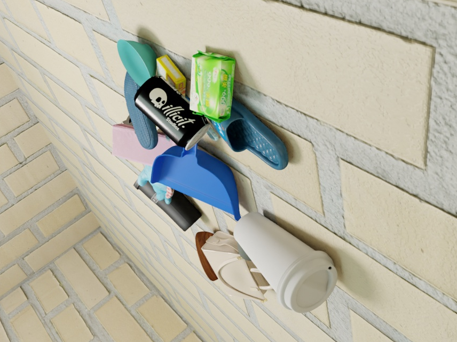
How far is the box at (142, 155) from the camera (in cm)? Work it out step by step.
Edges: (113, 125), (175, 145)
Physical span across the view ≈ 16.7 cm
Apparent span = √((175 − 113)² + (145 − 125)²) = 65 px
Focal length ≈ 490 px
Distance = focal length × physical span ÷ apparent span = 490 × 16.7 ÷ 65 = 125.9 cm
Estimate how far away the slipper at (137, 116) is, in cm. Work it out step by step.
Edges: (125, 76), (154, 147)
Physical span across the view ≈ 18.2 cm
Apparent span = √((154 − 125)² + (147 − 76)²) = 77 px
Distance = focal length × physical span ÷ apparent span = 490 × 18.2 ÷ 77 = 115.8 cm
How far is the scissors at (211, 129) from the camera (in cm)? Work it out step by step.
Edges: (188, 97), (216, 141)
Physical span across the view ≈ 11.0 cm
Apparent span = √((216 − 188)² + (141 − 97)²) = 52 px
Distance = focal length × physical span ÷ apparent span = 490 × 11.0 ÷ 52 = 103.7 cm
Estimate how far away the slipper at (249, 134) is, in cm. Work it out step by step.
Edges: (229, 117), (284, 168)
Physical span across the view ≈ 13.5 cm
Apparent span = √((284 − 229)² + (168 − 117)²) = 75 px
Distance = focal length × physical span ÷ apparent span = 490 × 13.5 ÷ 75 = 88.2 cm
